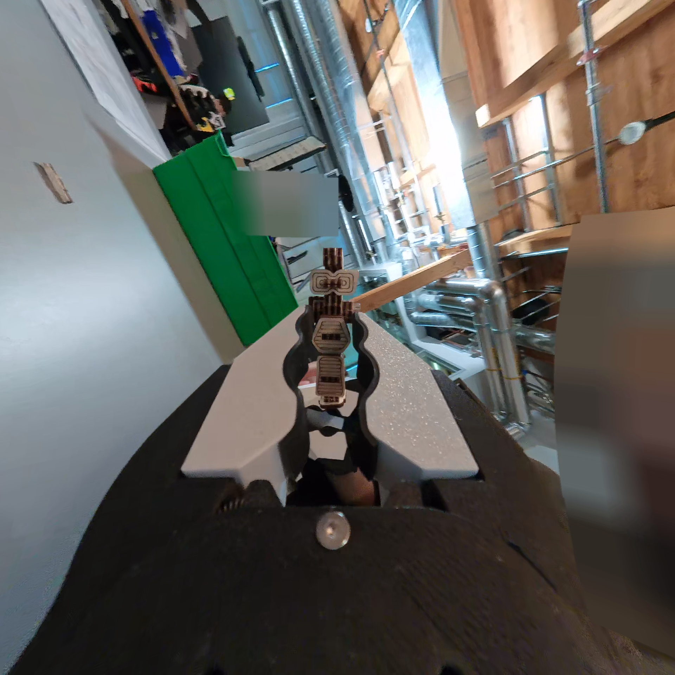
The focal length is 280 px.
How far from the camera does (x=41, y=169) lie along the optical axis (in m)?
0.154

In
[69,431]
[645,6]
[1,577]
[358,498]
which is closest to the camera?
[1,577]

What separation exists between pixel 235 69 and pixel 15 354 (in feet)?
21.800

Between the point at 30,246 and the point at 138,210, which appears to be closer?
the point at 30,246

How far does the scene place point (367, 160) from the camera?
4.390m

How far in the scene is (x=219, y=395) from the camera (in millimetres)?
83

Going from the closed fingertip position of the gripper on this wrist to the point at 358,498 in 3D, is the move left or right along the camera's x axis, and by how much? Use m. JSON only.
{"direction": "right", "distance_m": 0.024}

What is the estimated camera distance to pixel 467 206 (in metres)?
2.533

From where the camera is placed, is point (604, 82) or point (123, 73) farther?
point (604, 82)

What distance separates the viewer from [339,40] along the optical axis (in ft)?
12.541

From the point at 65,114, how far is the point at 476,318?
10.184 ft

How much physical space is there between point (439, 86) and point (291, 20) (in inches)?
159.43

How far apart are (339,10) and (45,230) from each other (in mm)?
6150

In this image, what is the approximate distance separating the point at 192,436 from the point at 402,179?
4921 millimetres

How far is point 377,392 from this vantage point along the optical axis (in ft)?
0.278

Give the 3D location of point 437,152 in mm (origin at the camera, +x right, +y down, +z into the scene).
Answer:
(918, -1699, 2600)

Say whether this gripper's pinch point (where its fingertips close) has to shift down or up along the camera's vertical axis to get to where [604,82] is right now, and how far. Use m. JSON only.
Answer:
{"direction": "up", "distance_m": 1.774}

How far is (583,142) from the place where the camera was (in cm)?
225.8

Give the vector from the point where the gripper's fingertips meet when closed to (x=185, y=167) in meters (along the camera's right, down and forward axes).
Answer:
(-0.200, -0.209, 0.219)

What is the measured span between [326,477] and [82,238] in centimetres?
28.7

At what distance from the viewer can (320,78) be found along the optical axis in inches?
176.06

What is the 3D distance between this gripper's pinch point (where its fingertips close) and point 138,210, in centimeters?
23.9

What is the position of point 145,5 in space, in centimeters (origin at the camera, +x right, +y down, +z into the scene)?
(-129.8, -224.6, 191.3)

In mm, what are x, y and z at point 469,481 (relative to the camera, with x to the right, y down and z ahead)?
(29, 32, 62)

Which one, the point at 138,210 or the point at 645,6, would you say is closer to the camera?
the point at 138,210

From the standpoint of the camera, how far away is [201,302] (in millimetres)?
325

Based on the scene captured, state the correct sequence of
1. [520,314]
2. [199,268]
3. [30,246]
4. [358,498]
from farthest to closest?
[520,314]
[199,268]
[358,498]
[30,246]
